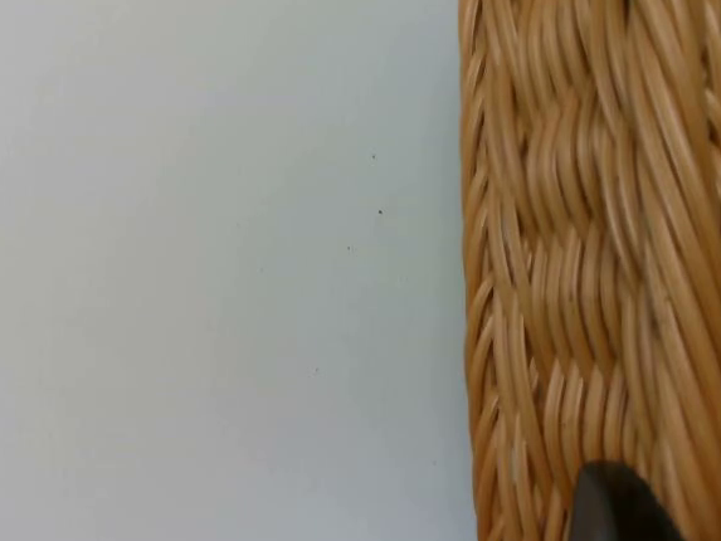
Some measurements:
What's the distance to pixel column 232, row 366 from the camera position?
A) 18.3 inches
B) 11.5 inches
B
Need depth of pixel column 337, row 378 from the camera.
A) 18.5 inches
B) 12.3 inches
B
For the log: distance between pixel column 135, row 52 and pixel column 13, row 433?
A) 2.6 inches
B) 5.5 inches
B
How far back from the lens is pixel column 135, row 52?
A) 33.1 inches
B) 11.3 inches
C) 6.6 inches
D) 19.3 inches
B
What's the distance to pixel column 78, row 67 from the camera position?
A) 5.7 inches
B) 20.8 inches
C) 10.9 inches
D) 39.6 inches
C
